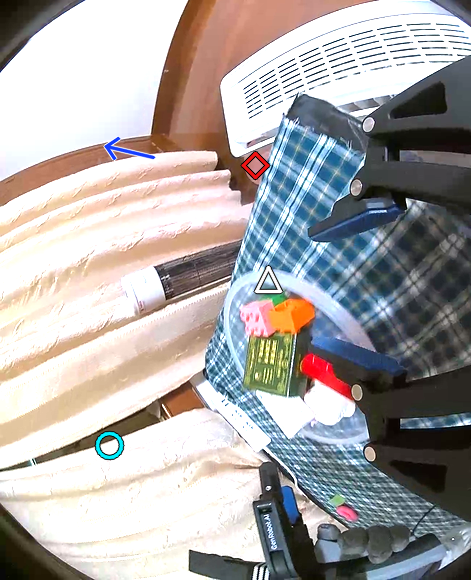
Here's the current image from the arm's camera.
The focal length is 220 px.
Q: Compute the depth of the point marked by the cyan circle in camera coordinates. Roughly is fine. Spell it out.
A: Thirty-four centimetres.
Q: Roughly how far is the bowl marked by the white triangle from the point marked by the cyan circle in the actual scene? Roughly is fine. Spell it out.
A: Fifty-four centimetres.
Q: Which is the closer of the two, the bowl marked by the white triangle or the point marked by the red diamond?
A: The bowl marked by the white triangle.
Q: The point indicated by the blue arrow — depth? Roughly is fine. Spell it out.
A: One hundred forty-four centimetres.
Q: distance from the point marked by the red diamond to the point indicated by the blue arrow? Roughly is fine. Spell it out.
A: One hundred fifty-nine centimetres.
